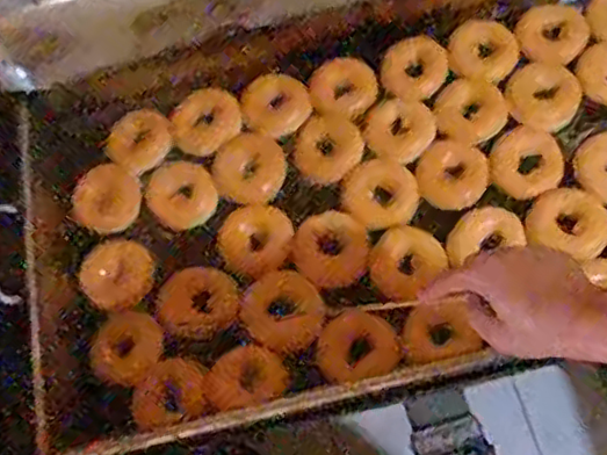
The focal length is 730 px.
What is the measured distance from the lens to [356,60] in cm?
99.1

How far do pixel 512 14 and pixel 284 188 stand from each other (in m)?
0.38

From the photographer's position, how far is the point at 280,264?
36.00 inches

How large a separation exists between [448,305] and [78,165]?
1.618ft

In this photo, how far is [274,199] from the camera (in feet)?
3.10

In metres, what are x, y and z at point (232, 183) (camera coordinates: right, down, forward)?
(-0.092, -0.057, 0.959)

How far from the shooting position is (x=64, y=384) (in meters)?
0.82

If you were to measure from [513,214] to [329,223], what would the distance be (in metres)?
0.22

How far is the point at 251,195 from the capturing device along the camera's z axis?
950mm

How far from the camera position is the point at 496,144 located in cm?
90.3

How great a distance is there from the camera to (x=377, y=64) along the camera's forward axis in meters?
0.99

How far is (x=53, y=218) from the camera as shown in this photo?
90.4 cm

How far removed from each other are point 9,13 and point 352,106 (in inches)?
17.30

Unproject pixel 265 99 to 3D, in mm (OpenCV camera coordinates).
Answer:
(-51, -172, 988)

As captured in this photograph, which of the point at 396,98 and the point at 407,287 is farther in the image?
the point at 396,98

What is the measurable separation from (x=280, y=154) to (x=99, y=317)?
30.4 centimetres

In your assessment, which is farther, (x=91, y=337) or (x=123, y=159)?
(x=123, y=159)

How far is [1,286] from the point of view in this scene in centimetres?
84.7

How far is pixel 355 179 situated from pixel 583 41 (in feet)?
1.13

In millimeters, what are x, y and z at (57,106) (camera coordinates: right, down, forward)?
(-313, -154, 949)

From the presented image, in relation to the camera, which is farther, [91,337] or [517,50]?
[517,50]
